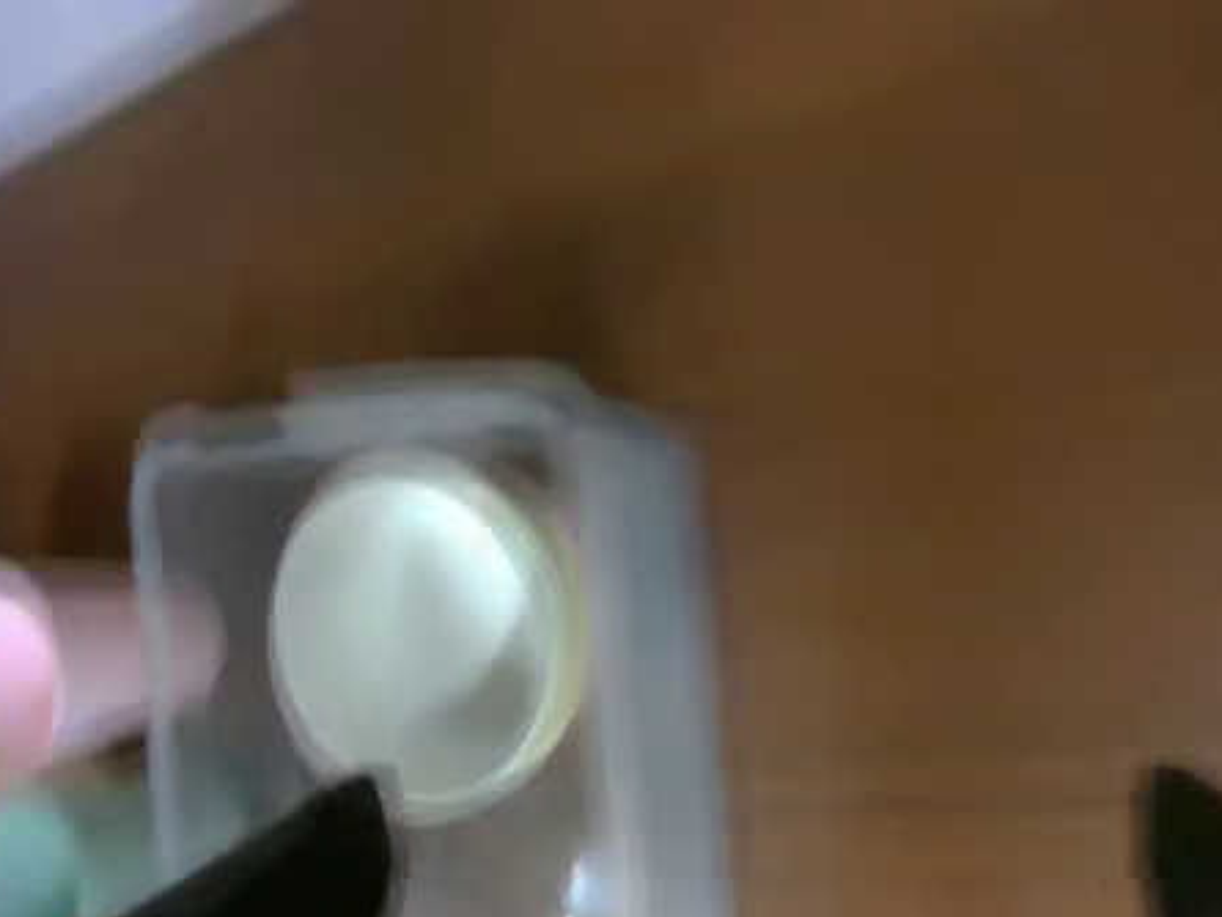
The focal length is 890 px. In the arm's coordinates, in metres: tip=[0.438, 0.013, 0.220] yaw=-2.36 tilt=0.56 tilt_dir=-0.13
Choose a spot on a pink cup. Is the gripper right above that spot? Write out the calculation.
Pink cup: at (50, 685)
Spot straight below the gripper: (984, 595)
Offset right in the image ~ -0.373 m
Offset up in the image ~ -0.050 m
Image right, in the arm's axes = (cos(yaw), sin(yaw)) = (cos(-2.36), sin(-2.36)) = (-0.710, -0.704)
Image up, in the arm's axes = (-sin(yaw), cos(yaw)) = (0.704, -0.710)
Move = offset right * image right + offset up * image up = -0.373 * (-0.710, -0.704) + (-0.050) * (0.704, -0.710) = (0.230, 0.298) m
Goal = tip + move = (0.438, 0.013) + (0.230, 0.298) = (0.668, 0.311) m
Distance to move = sqrt(0.230**2 + 0.298**2) = 0.376 m
Lined up (within 0.02 m)? 0.376 >= 0.02, so no
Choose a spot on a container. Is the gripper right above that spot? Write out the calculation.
Container: at (564, 879)
Spot straight below the gripper: (984, 595)
Offset right in the image ~ -0.170 m
Offset up in the image ~ -0.129 m
Image right, in the arm's axes = (cos(yaw), sin(yaw)) = (cos(-2.36), sin(-2.36)) = (-0.710, -0.704)
Image up, in the arm's axes = (-sin(yaw), cos(yaw)) = (0.704, -0.710)
Move = offset right * image right + offset up * image up = -0.170 * (-0.710, -0.704) + (-0.129) * (0.704, -0.710) = (0.030, 0.211) m
Goal = tip + move = (0.438, 0.013) + (0.030, 0.211) = (0.468, 0.224) m
Distance to move = sqrt(0.030**2 + 0.211**2) = 0.213 m
Lined up (within 0.02 m)? 0.213 >= 0.02, so no
